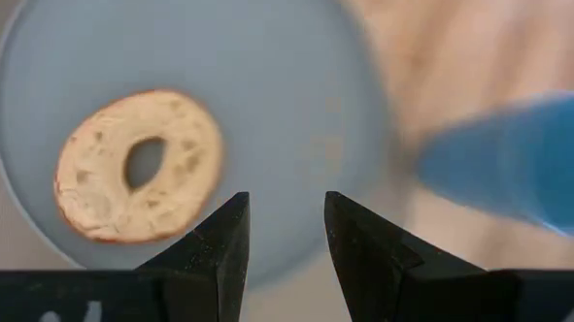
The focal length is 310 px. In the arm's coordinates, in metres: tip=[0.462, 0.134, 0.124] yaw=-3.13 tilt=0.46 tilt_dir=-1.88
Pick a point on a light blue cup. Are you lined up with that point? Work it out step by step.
Light blue cup: at (497, 163)
Where the gripper would land: (248, 188)
Error right in the image ≈ 0.136 m
Error up in the image ≈ 0.016 m
Image right, in the arm's axes = (cos(yaw), sin(yaw)) = (cos(-3.13), sin(-3.13)) = (-1.000, -0.012)
Image up, in the arm's axes = (-sin(yaw), cos(yaw)) = (0.012, -1.000)
Move = error right * image right + error up * image up = 0.136 * (-1.000, -0.012) + 0.016 * (0.012, -1.000) = (-0.136, -0.018) m
Target = tip + move = (0.462, 0.134) + (-0.136, -0.018) = (0.326, 0.116) m
Distance to move = sqrt((-0.136)^2 + (-0.018)^2) = 0.137 m
Lined up (within 0.02 m)? 0.137 >= 0.02, so no
